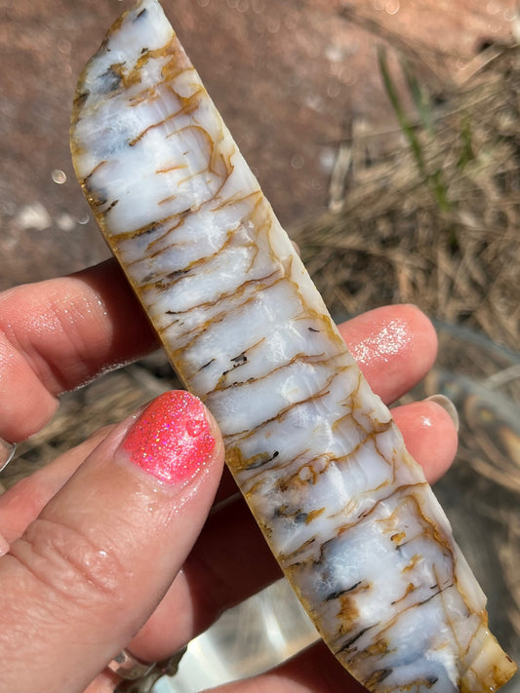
Depth difference? the silver ring seen at column 130, row 667 vs. the manicured nail seen at column 171, row 438. Measure in millimeters.
Answer: 57mm.
Depth estimate for the surface at column 146, row 157, please. Measure in millimeters.
Answer: 158mm.
What depth does the camera see the surface at column 137, row 134 at, in millimeters?
Answer: Approximately 157mm.
What's the depth of the surface at column 172, row 162 in this frame, in millimeters?
Answer: The surface at column 172, row 162 sits about 159mm away.
